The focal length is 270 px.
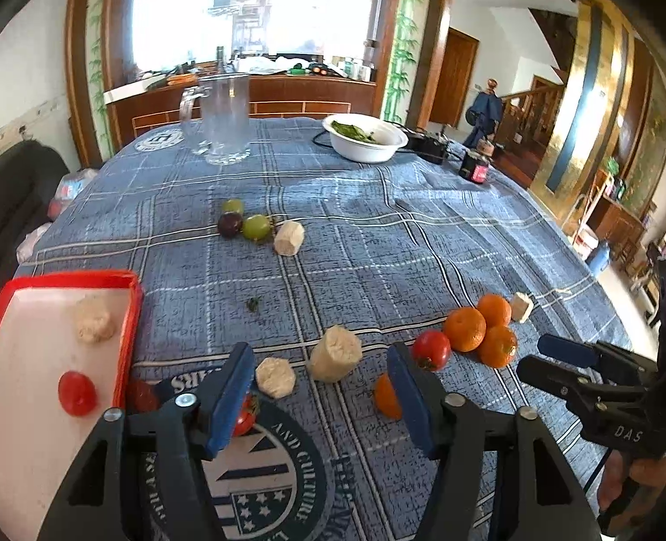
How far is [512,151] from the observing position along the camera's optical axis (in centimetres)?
257.4

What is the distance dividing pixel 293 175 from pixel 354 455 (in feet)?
1.166

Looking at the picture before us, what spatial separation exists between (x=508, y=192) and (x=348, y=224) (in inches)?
15.00

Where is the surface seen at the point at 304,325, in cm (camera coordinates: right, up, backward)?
(-2.1, -4.2, -20.1)

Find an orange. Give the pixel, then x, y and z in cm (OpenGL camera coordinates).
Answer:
(386, 401), at (3.3, -7.9, -14.6)

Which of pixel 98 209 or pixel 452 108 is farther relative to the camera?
pixel 452 108

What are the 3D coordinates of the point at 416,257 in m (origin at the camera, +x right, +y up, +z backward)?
(0.086, 0.014, -0.265)

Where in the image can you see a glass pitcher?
(223,118)

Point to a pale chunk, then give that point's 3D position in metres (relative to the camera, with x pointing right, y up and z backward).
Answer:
[289,238], at (-0.040, 0.030, -0.241)

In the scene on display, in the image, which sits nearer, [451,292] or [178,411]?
[178,411]

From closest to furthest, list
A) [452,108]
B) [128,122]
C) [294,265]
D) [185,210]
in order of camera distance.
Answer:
[294,265], [185,210], [128,122], [452,108]

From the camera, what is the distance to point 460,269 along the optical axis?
0.263 m

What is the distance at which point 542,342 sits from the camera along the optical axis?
0.164 meters

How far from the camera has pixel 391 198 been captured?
1.154 feet

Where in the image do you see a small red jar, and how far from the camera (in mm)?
[475,166], 455 mm

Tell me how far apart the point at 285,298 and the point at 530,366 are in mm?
189

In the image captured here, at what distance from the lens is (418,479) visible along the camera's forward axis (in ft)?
0.409

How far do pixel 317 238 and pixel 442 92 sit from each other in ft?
16.849

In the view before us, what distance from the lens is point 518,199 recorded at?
42.1cm

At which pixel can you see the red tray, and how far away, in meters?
(131, 323), 0.148 meters

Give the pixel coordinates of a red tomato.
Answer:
(245, 416)

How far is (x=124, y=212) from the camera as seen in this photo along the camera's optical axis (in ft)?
0.761

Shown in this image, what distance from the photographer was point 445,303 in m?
0.237
